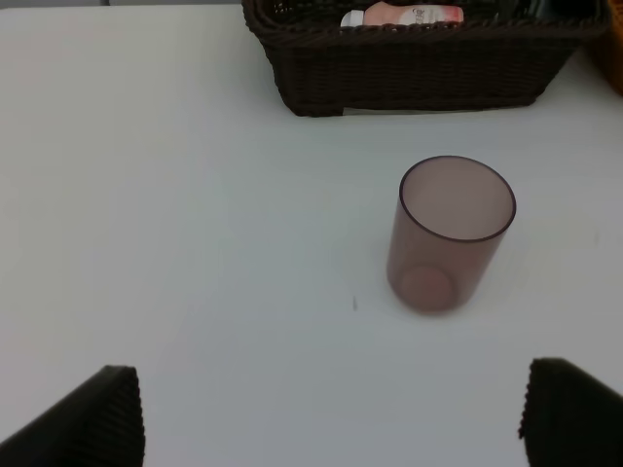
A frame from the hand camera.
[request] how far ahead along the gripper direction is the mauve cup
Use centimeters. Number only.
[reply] 26.4
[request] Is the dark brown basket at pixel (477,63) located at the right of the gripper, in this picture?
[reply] yes
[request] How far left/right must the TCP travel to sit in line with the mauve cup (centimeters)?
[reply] 9.2 to the right
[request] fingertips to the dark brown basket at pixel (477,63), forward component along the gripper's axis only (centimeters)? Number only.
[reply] 40.4
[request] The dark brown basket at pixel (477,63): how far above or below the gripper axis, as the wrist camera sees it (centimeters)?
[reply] 1.6 up
